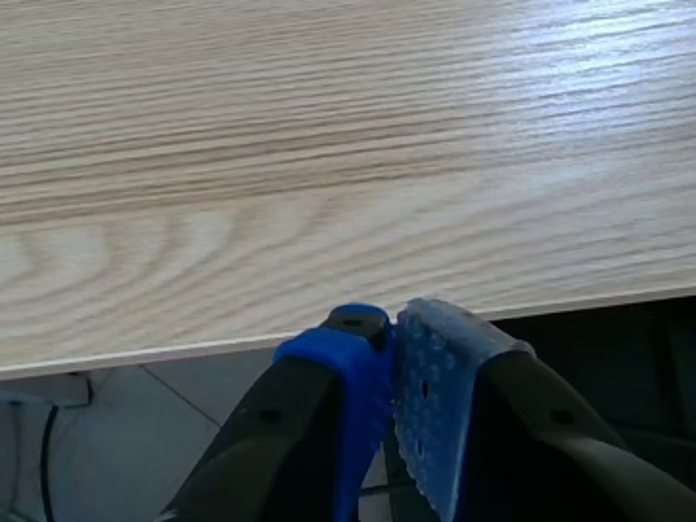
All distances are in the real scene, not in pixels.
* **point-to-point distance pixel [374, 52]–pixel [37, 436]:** 81.0 centimetres
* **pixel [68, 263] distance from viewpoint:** 18.9 centimetres
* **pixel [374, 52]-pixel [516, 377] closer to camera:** Pixel [516, 377]
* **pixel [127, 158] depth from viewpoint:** 19.5 centimetres
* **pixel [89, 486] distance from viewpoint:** 85.7 centimetres
